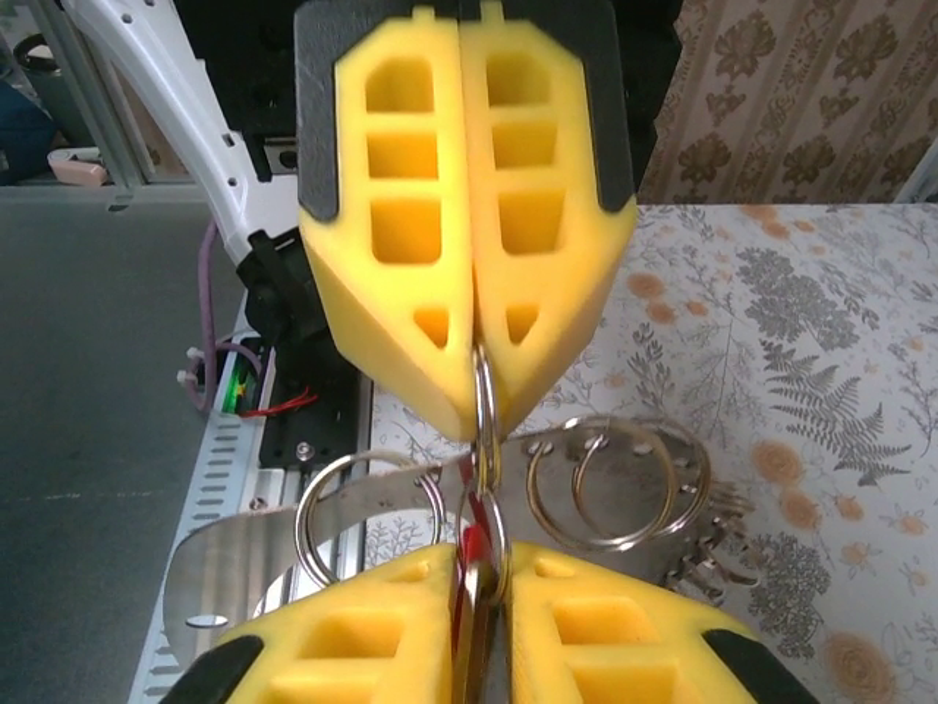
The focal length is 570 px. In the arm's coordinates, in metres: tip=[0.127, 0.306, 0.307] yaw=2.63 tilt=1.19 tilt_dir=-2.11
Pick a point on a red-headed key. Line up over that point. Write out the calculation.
Red-headed key: at (472, 546)
Spot straight below the gripper: (480, 569)
Offset right in the image ≈ -0.002 m
Offset up in the image ≈ -0.001 m
Image right, in the arm's axes = (cos(yaw), sin(yaw)) = (cos(2.63), sin(2.63)) = (-0.872, 0.490)
Image up, in the arm's axes = (-sin(yaw), cos(yaw)) = (-0.490, -0.872)
Move = offset right × image right + offset up × image up = -0.002 × (-0.872, 0.490) + (-0.001) × (-0.490, -0.872) = (0.002, 0.000) m
New position = tip + move = (0.127, 0.306) + (0.002, 0.000) = (0.129, 0.306) m
Length of the move = √(0.002² + 0.000²) = 0.002 m
Lined up before moving (within 0.02 m)? 0.002 < 0.02, so yes
